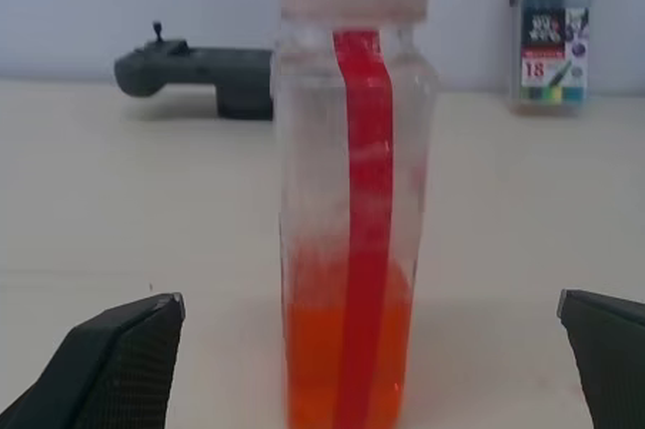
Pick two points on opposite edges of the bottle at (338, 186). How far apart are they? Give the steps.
True span ≈ 4.0 cm
Edges: (283, 189), (424, 183)
Span in the image = √((424 − 283)² + (189 − 183)²) = 141 px
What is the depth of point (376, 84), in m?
0.143
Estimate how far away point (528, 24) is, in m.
0.539
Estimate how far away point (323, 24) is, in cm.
14.6
